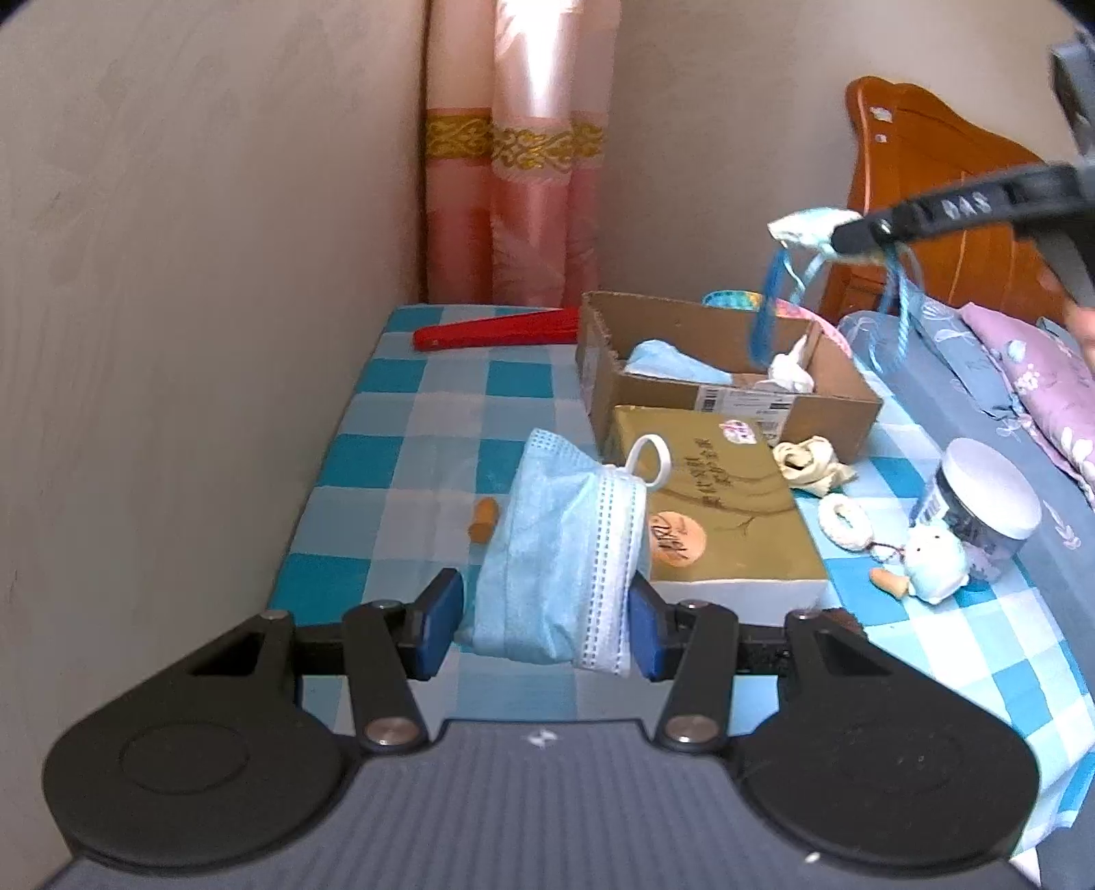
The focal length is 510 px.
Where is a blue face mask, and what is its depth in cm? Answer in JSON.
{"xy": [568, 545], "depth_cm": 14.2}
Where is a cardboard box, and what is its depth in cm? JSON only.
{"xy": [842, 412], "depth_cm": 32.8}
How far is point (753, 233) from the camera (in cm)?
110.5
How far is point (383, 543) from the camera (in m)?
0.281
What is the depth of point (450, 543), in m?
0.285
